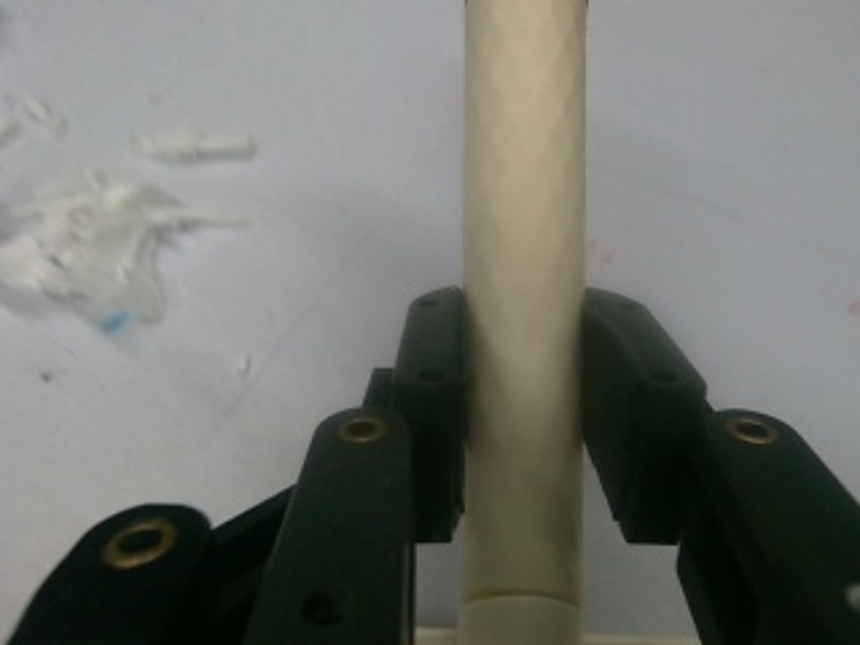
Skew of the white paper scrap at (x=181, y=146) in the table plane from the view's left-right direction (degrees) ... 2 degrees
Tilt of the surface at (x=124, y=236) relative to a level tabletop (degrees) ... 0 degrees
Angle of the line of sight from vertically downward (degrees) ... 30 degrees
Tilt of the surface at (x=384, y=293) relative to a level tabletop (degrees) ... 0 degrees
